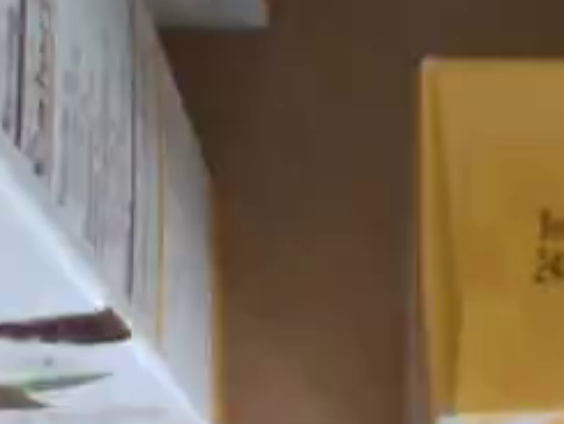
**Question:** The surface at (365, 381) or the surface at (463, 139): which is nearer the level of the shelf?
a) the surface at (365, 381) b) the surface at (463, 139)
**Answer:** a

